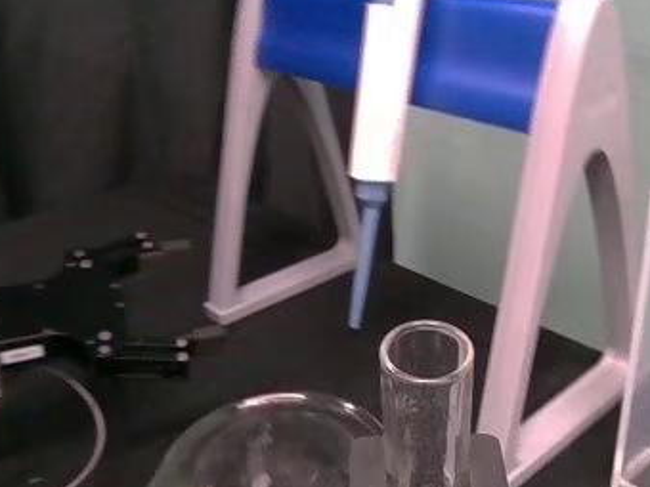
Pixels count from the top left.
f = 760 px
From the viewpoint of this photo, point <333, 94> is 37.3 inches away.
Looking through the camera, point <29, 285> is about 17.8 inches away.
From the viewpoint of this photo, point <31, 325> is 16.9 inches away.
